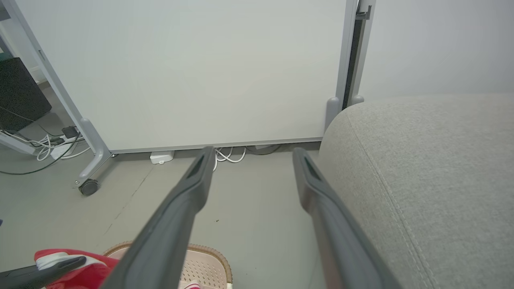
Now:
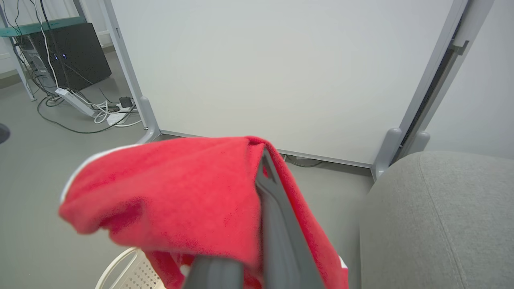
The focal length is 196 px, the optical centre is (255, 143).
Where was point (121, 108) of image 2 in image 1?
[66, 139]
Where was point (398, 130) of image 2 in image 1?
[335, 99]
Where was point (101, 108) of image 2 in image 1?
[43, 144]
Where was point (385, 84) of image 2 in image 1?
[313, 58]
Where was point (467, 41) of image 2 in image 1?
[370, 6]
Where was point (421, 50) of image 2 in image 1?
[335, 21]
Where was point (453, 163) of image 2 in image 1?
[373, 106]
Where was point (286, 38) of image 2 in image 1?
[213, 30]
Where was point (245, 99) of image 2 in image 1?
[190, 99]
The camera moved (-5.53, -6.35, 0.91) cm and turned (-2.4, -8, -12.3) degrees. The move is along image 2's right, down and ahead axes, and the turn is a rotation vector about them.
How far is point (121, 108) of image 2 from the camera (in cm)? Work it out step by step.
In image 1: (66, 139)
Lens distortion: too large to triangulate
Estimated depth ≈ 122.1 cm
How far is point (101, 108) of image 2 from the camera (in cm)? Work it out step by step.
In image 1: (43, 144)
Lens distortion: too large to triangulate
Estimated depth ≈ 119.5 cm
